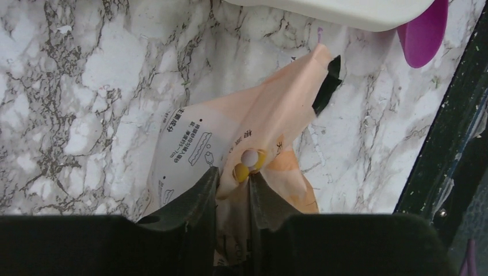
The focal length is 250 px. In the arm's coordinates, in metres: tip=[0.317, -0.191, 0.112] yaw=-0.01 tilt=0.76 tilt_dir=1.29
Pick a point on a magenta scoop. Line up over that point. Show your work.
Magenta scoop: pixel (420, 33)
Where the gripper would land: (234, 172)
Offset right in the picture ≈ 0.188 m
Offset up in the picture ≈ 0.105 m
Picture right, in the arm's axes = (cos(yaw), sin(yaw)) = (cos(-0.01), sin(-0.01)) = (1.000, -0.010)
Picture up, in the arm's axes = (-sin(yaw), cos(yaw)) = (0.010, 1.000)
Move = offset right * picture right + offset up * picture up = 0.188 * (1.000, -0.010) + 0.105 * (0.010, 1.000) = (0.189, 0.103) m
Goal = tip + move = (0.317, -0.191) + (0.189, 0.103) = (0.506, -0.088) m
Length of the move = sqrt(0.189^2 + 0.103^2) = 0.215 m
Lined up already (within 0.02 m)? 0.215 >= 0.02, so no
